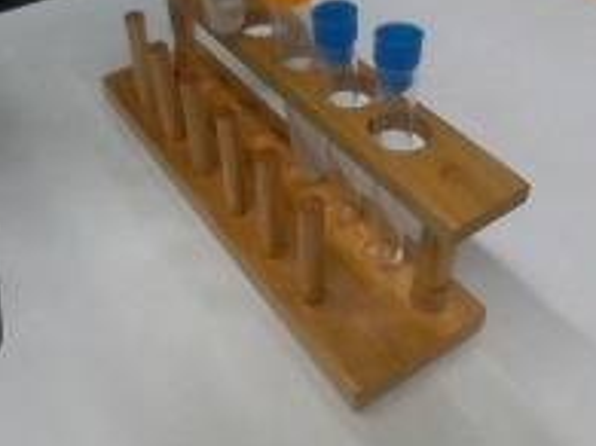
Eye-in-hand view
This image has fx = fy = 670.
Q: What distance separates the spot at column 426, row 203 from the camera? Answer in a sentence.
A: Judging by eye, the spot at column 426, row 203 is 218 mm from the camera.
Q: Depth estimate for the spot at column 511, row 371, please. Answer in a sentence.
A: Measured from the camera, the spot at column 511, row 371 is 274 mm away.
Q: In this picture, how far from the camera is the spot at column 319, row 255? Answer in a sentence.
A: Relative to the camera, the spot at column 319, row 255 sits at a depth of 252 mm.
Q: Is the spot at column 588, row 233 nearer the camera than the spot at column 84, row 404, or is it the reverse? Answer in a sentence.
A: In this photo, of the spot at column 588, row 233 and the spot at column 84, row 404, the one closer to the camera is the spot at column 84, row 404.
